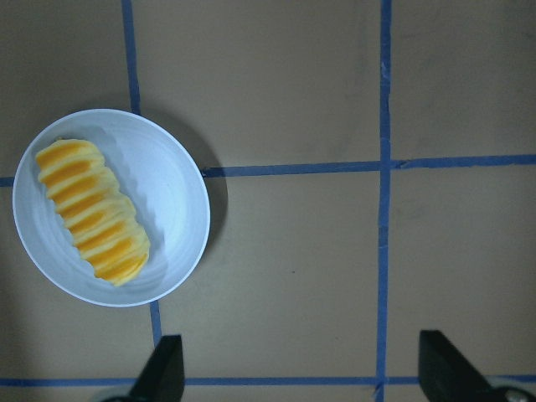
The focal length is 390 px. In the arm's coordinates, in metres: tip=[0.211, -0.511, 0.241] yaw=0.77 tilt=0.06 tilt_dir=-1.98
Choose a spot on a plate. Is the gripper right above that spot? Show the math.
Plate: pixel (157, 173)
Going straight down, the gripper lands at: (295, 228)
Gap right in the image ~ -0.139 m
Gap up in the image ~ 0.059 m
Image right, in the arm's axes = (cos(yaw), sin(yaw)) = (cos(0.77), sin(0.77)) = (0.718, 0.696)
Image up, in the arm's axes = (-sin(yaw), cos(yaw)) = (-0.696, 0.718)
Move = gap right * image right + gap up * image up = -0.139 * (0.718, 0.696) + 0.059 * (-0.696, 0.718) = (-0.141, -0.054) m
Target = tip + move = (0.211, -0.511) + (-0.141, -0.054) = (0.070, -0.565) m
Length of the move = sqrt((-0.141)**2 + (-0.054)**2) = 0.151 m
Lined up (within 0.02 m)? 0.151 >= 0.02, so no
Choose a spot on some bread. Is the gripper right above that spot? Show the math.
Bread: pixel (97, 213)
Going straight down, the gripper lands at: (295, 228)
Gap right in the image ~ -0.185 m
Gap up in the image ~ 0.025 m
Image right, in the arm's axes = (cos(yaw), sin(yaw)) = (cos(0.77), sin(0.77)) = (0.718, 0.696)
Image up, in the arm's axes = (-sin(yaw), cos(yaw)) = (-0.696, 0.718)
Move = gap right * image right + gap up * image up = -0.185 * (0.718, 0.696) + 0.025 * (-0.696, 0.718) = (-0.150, -0.111) m
Target = tip + move = (0.211, -0.511) + (-0.150, -0.111) = (0.061, -0.622) m
Length of the move = sqrt((-0.150)**2 + (-0.111)**2) = 0.187 m
Lined up (within 0.02 m)? 0.187 >= 0.02, so no
